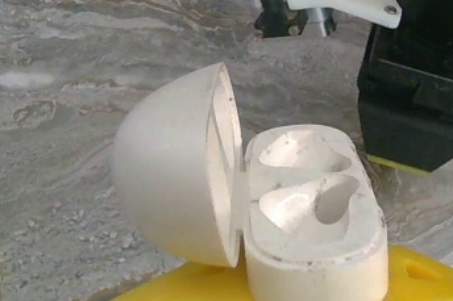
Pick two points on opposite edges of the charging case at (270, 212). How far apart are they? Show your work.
Real size ≈ 2.8 cm
Edge pixels: (218, 266), (347, 136)
Size in the image = sqrt((347 - 218)^2 + (266 - 136)^2) = 183 px
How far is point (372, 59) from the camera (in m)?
0.23
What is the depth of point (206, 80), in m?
0.08
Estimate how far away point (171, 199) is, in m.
0.07
